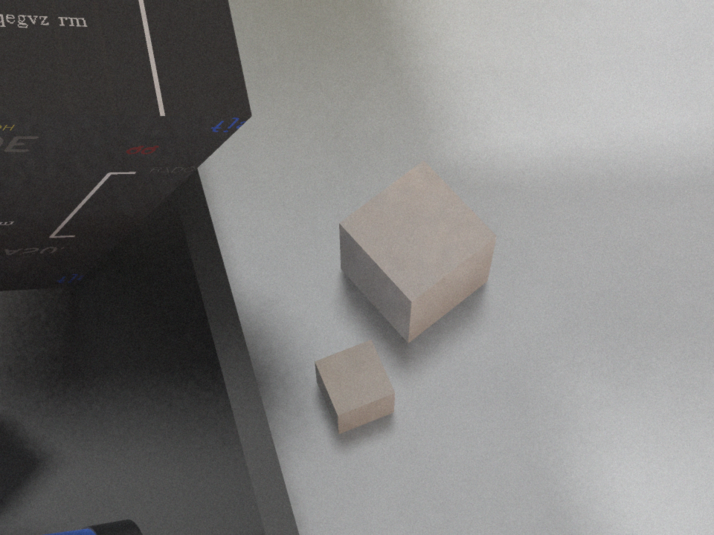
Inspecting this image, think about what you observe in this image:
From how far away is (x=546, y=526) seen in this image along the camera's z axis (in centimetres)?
57.3

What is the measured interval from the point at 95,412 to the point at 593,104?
0.900ft

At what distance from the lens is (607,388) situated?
59.7 cm

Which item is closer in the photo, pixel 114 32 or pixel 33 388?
pixel 114 32

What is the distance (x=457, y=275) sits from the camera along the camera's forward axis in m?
0.580

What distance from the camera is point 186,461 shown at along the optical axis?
1.908 ft

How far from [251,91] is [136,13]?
20.9cm

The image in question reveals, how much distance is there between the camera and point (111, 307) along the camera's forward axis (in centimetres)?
61.1

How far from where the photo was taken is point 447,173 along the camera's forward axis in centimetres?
64.2

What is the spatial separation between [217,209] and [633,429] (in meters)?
0.212

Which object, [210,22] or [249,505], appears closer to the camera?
[210,22]

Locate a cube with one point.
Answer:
(416,250)

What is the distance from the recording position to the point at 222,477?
57.9 cm

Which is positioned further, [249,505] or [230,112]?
[249,505]

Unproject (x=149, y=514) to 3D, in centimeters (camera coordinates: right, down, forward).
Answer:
(-8.7, 10.3, 57.2)

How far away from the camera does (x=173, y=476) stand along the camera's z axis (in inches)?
22.80

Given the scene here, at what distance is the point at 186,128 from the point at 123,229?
10.3cm

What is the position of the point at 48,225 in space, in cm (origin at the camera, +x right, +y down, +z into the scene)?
(-11.8, -1.6, 52.6)
